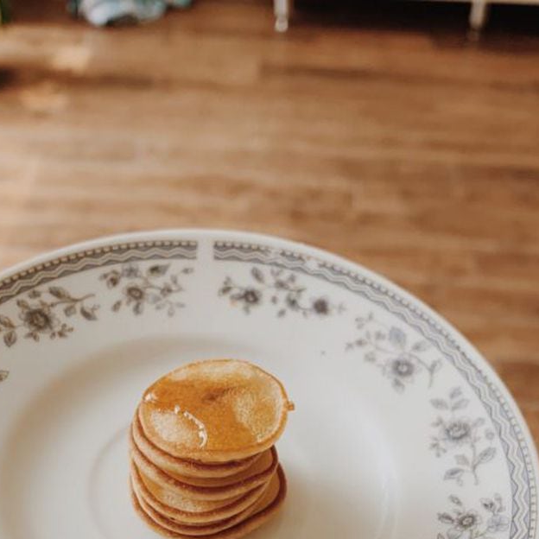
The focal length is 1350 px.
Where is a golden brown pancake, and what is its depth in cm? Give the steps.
Pixel: (223, 533)
Edges: (152, 529), (281, 504)
Size in the image = sqrt((281 - 152)^2 + (529 - 504)^2) = 131 px
Physical size: about 2.9 cm
Depth = focal length * physical size / size in the image = 1350 * 2.9 / 131 = 29.9 cm
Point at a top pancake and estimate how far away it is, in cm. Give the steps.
Pixel: (213, 411)
Edges: (137, 416), (292, 405)
Size in the image = sqrt((292 - 137)^2 + (416 - 405)^2) = 155 px
Physical size: about 3.3 cm
Depth = focal length * physical size / size in the image = 1350 * 3.3 / 155 = 28.7 cm
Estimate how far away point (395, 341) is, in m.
0.319
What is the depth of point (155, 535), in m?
0.296
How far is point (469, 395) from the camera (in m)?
0.307
